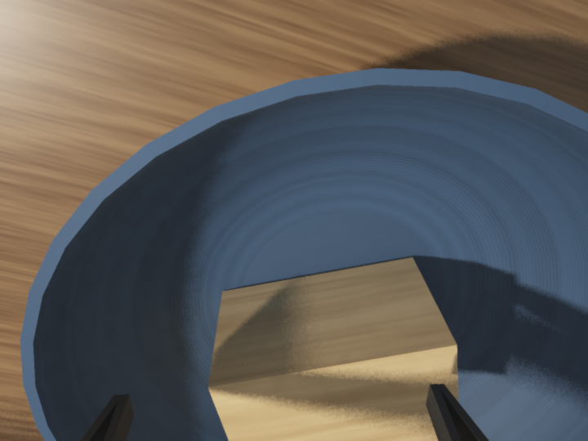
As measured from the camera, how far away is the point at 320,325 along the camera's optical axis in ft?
0.45

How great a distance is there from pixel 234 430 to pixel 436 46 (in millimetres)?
125

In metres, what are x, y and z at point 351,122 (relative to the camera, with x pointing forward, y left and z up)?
(0.118, -0.015, 0.025)

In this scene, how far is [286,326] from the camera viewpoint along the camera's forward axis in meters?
0.14

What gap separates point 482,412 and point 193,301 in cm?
11.8

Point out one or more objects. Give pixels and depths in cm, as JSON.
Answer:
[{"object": "bowl", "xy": [318, 211], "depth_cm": 15.0}, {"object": "block", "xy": [331, 357], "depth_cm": 12.5}]

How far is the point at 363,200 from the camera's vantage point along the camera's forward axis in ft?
0.49

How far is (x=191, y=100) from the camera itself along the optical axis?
136 mm

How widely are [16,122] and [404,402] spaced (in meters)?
0.14

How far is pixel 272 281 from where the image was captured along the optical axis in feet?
0.53

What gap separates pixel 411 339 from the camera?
0.13 metres

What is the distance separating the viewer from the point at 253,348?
5.28 inches

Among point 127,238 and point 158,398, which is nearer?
point 127,238

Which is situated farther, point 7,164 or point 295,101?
point 7,164

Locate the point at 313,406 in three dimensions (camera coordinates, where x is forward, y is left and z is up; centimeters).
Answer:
(13.0, -0.5, -5.2)

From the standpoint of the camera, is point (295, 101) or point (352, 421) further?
point (352, 421)

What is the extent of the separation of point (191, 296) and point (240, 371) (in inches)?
1.63

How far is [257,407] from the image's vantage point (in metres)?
0.13
